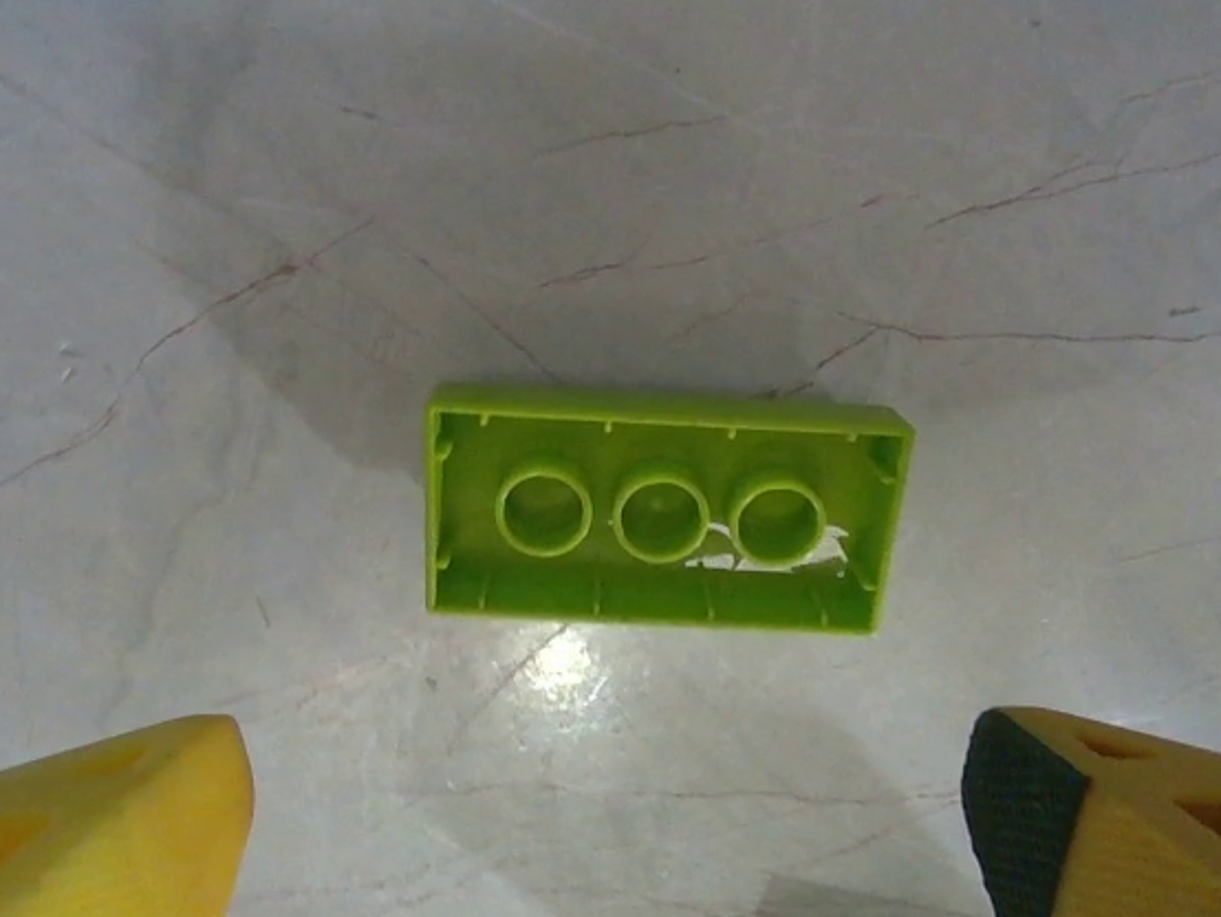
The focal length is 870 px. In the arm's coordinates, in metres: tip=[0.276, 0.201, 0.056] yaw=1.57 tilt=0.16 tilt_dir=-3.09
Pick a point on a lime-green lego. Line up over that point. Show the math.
Lime-green lego: pixel (578, 505)
Spot straight below the gripper: (609, 618)
Error right in the image ~ -0.005 m
Error up in the image ~ 0.015 m
Image right, in the arm's axes = (cos(yaw), sin(yaw)) = (cos(1.57), sin(1.57)) = (0.001, 1.000)
Image up, in the arm's axes = (-sin(yaw), cos(yaw)) = (-1.000, 0.001)
Move = error right * image right + error up * image up = -0.005 * (0.001, 1.000) + 0.015 * (-1.000, 0.001) = (-0.015, -0.005) m
New position = tip + move = (0.276, 0.201) + (-0.015, -0.005) = (0.261, 0.196) m
Length of the move = sqrt((-0.015)**2 + (-0.005)**2) = 0.016 m
Lined up before moving (within 0.02 m)? 0.016 < 0.02, so yes
